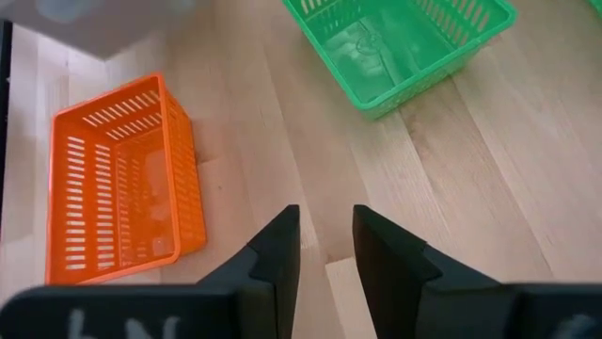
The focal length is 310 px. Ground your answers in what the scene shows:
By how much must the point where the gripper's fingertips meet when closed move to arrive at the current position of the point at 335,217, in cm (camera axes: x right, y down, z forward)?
(1.5, 1.8, 12.5)

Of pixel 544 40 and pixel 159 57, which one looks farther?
pixel 159 57

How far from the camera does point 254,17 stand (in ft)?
1.008

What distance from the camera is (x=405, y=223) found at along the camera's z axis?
0.723 ft

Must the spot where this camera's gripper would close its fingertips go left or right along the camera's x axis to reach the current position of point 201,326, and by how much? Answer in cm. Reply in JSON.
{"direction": "left", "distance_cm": 2.2}

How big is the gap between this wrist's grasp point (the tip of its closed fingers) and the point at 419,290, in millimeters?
51

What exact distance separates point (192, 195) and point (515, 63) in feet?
0.900

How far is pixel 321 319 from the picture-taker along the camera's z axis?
21.7 centimetres

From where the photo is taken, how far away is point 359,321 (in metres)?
0.209

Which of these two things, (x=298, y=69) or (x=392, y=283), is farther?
(x=298, y=69)

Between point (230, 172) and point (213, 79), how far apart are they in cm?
10.0

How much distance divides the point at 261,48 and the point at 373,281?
0.867 feet

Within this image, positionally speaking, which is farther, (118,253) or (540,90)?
(118,253)

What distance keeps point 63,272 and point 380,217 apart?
0.831 ft

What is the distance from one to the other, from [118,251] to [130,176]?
0.230ft

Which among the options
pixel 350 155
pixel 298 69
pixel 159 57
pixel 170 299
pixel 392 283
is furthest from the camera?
pixel 159 57

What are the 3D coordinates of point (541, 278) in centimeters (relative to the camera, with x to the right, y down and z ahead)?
(15.2, 6.8, 19.2)

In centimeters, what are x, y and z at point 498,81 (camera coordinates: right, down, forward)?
(15.0, -6.8, 23.2)

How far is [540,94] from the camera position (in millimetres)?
221

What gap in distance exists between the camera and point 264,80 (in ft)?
0.932

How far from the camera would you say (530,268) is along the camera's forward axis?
0.638 feet

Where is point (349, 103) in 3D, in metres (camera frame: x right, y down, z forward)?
(0.040, -0.057, 0.257)

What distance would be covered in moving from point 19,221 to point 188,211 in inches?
8.81

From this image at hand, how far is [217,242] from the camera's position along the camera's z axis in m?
0.253

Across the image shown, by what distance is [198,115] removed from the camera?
29.2 centimetres

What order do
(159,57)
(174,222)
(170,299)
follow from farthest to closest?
(159,57) → (174,222) → (170,299)

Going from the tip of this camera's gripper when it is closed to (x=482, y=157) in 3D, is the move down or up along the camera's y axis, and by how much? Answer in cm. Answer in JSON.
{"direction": "up", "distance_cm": 2.8}
